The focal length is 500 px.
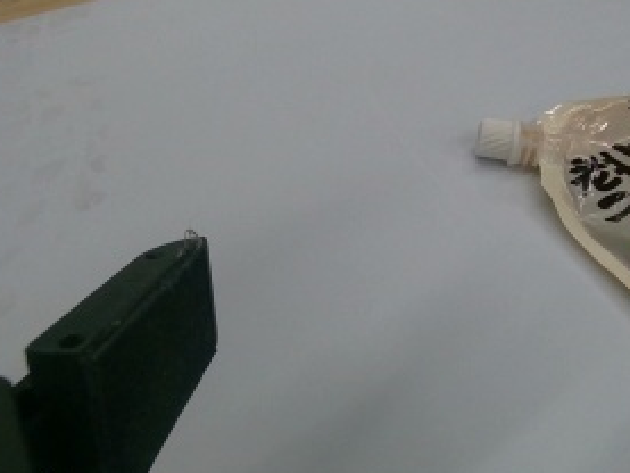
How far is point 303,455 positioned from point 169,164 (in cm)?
14.3

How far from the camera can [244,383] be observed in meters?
0.164

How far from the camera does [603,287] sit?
171 mm

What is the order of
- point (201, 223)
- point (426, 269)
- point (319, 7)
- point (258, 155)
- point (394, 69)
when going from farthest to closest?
point (319, 7) → point (394, 69) → point (258, 155) → point (201, 223) → point (426, 269)

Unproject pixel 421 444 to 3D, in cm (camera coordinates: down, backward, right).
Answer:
(6.2, -14.5, 3.2)

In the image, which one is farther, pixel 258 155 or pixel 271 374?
pixel 258 155

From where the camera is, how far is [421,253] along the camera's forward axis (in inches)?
7.42

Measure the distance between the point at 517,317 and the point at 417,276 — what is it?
1.52 inches

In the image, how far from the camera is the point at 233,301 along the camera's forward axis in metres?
0.183

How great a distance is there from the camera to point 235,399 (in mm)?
161

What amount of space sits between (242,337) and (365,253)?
5.5 centimetres

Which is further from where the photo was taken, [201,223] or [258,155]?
[258,155]

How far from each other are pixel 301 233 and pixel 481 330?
0.260 feet

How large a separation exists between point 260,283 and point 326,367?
4.2 cm

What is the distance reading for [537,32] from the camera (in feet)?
0.921

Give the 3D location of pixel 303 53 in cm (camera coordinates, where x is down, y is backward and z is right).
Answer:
(-10.5, -28.3, -0.6)

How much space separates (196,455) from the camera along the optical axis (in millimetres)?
151

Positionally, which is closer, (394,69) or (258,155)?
(258,155)

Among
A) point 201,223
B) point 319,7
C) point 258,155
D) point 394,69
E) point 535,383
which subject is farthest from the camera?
point 319,7

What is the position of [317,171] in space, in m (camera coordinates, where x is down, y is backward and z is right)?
(-0.029, -0.221, 0.002)

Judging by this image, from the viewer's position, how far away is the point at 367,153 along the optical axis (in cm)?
22.7

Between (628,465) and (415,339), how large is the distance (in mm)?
73

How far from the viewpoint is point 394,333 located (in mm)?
169
